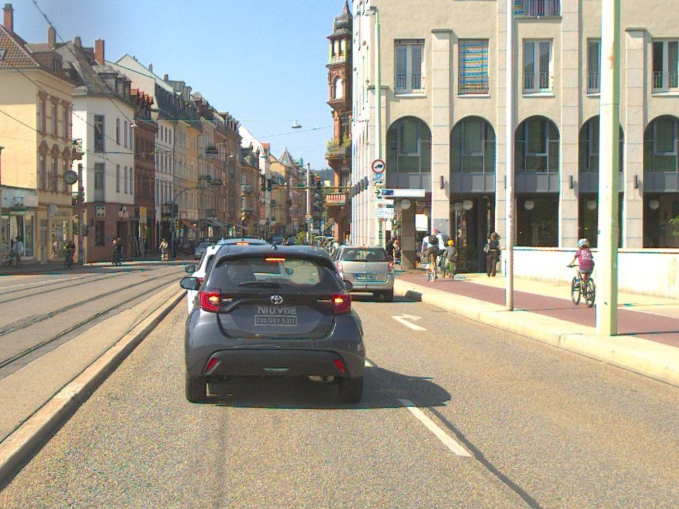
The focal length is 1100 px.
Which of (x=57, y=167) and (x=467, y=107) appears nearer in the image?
(x=467, y=107)

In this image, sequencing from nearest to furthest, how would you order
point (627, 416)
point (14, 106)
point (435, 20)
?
point (627, 416) < point (435, 20) < point (14, 106)

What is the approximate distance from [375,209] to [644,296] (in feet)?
79.9

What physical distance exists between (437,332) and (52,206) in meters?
56.2

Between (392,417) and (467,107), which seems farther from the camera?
(467,107)

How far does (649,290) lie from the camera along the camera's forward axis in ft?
90.5

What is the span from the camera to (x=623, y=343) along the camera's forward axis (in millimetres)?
15380

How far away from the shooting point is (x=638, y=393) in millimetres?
11879

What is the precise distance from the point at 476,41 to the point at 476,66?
109 centimetres

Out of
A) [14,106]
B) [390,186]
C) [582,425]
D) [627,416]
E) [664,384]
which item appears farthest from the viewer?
[14,106]

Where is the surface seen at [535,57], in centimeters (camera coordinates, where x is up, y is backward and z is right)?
(841, -5006, 873)

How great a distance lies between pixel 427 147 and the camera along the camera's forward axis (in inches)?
1973

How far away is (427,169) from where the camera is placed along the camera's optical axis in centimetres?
5011

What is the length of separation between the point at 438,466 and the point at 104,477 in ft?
7.38

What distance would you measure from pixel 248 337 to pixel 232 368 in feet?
1.03

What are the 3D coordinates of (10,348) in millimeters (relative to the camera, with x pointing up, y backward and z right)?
(-1237, -14893, -4512)

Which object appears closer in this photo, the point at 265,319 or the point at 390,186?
the point at 265,319

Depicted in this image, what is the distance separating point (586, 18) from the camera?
49908 mm

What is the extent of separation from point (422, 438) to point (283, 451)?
1284 millimetres

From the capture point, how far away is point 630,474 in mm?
7618

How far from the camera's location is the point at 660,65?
1973 inches

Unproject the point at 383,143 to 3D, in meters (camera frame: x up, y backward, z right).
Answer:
(4.72, -49.63, 1.95)

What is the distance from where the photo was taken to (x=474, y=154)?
5008 centimetres
